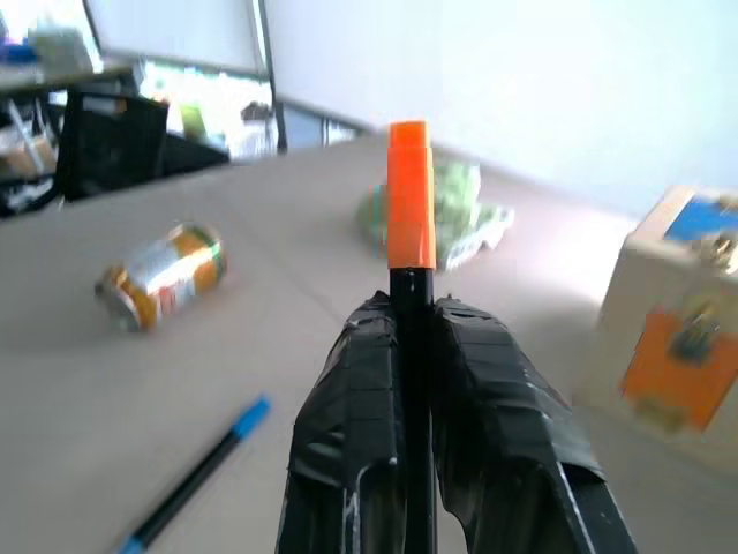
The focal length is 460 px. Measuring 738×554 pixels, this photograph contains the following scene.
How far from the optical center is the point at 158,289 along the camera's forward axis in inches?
15.73

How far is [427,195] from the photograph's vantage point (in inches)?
4.04

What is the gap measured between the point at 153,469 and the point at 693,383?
0.34 meters

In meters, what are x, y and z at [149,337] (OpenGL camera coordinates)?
(-0.197, -0.055, -0.412)

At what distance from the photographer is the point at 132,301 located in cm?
38.2

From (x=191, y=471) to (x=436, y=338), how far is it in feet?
0.87

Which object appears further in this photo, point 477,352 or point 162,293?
point 162,293

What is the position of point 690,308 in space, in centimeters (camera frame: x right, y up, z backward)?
(18.3, -1.8, -25.5)

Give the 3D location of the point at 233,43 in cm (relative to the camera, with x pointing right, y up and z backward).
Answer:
(-39.4, 70.1, -135.2)

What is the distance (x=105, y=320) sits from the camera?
0.43 m

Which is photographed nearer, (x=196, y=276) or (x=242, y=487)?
(x=242, y=487)

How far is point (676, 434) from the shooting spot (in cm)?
28.7

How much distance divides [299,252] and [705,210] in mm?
391

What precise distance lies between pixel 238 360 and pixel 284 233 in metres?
0.23

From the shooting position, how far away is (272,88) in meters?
1.19

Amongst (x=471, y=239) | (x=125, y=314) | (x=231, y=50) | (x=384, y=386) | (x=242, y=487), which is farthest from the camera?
(x=231, y=50)

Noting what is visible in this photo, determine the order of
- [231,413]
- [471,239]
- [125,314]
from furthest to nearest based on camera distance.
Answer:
[471,239]
[125,314]
[231,413]

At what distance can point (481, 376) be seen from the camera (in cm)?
6.4

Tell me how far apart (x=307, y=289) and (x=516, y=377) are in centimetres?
42.4

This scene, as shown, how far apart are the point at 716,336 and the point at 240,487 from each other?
0.970ft

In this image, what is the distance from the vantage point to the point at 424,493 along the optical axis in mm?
84

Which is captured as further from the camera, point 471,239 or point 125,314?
point 471,239

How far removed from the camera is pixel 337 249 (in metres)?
0.55
